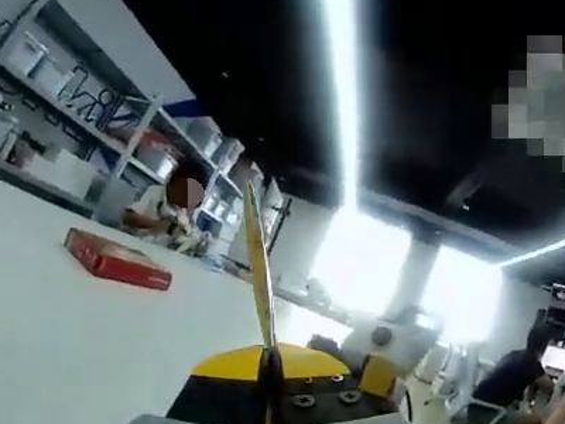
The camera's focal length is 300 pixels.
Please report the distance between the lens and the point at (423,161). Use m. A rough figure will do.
Around 3.29 m.
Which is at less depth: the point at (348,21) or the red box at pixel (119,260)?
The red box at pixel (119,260) sits closer.
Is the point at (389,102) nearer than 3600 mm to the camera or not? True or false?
true
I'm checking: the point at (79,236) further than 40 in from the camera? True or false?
false
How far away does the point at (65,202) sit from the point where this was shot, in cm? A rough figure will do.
Maybe 222 cm.
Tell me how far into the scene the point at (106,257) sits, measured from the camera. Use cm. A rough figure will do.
It's about 52 cm away.
